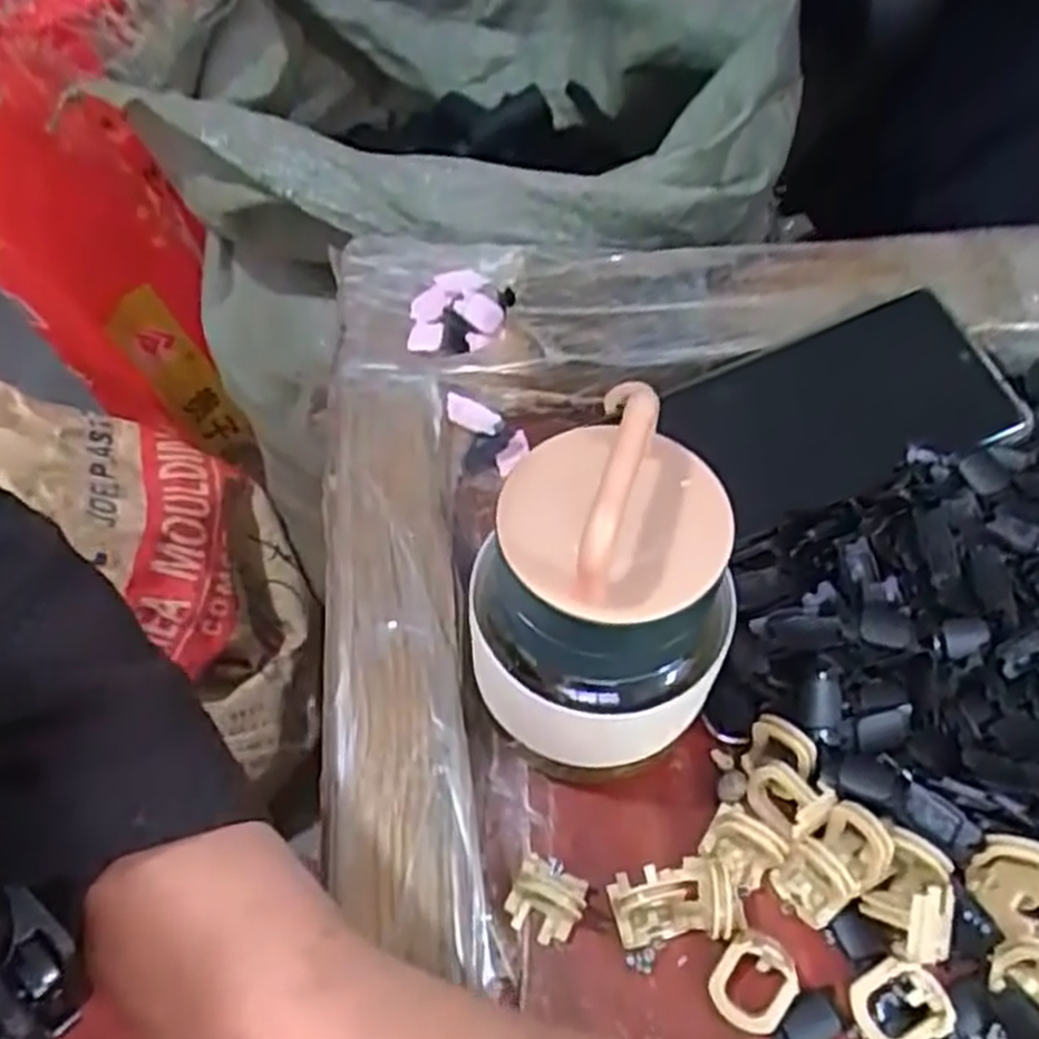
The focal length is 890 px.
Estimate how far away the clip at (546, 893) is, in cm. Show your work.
Edge pixels: (549, 858), (517, 937)
Real size ≈ 2.6 cm
Size in pixels = √((549 − 517)² + (937 − 858)²) = 85 px
Distance from the camera = focal length × real size ÷ size in pixels = 890 × 2.6 ÷ 85 = 27.2 cm
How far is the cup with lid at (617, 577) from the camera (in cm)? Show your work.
Edge pixels: (622, 383), (620, 768)
Real size ≈ 10.7 cm
Size in pixels = √((622 − 620)² + (768 − 383)²) = 385 px
Distance from the camera = focal length × real size ÷ size in pixels = 890 × 10.7 ÷ 385 = 24.7 cm
